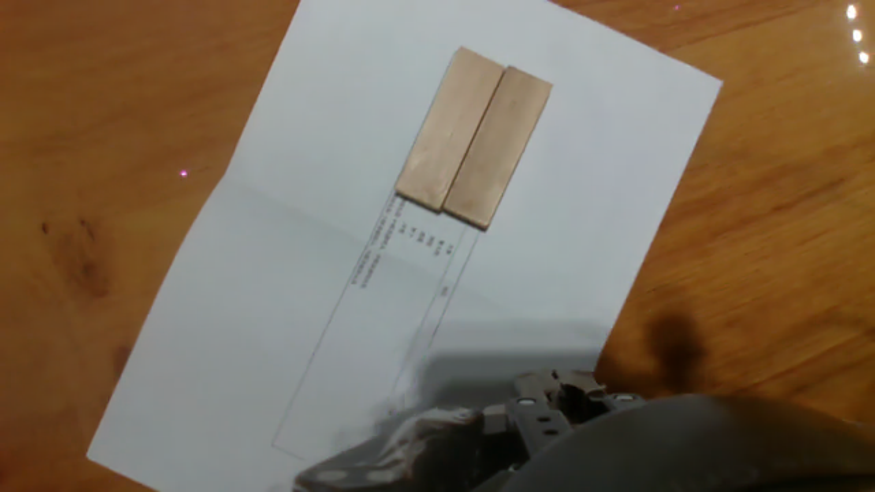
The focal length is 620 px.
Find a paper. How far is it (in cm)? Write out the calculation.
Pixel: (317, 295)
Endpoints: (220, 183), (593, 358)
Size in the image = √((593 − 220)² + (358 − 183)²) = 412 px
True size ≈ 20.8 cm
Depth = focal length × true size / size in the image = 620 × 20.8 / 412 = 31.3 cm
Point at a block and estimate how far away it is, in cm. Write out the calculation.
Pixel: (472, 77)
Endpoints: (416, 201), (482, 56)
Size in the image = √((482 − 416)² + (201 − 56)²) = 159 px
True size ≈ 7.6 cm
Depth = focal length × true size / size in the image = 620 × 7.6 / 159 = 29.6 cm
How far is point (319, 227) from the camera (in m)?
0.313
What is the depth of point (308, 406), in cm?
31.3
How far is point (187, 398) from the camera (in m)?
0.313
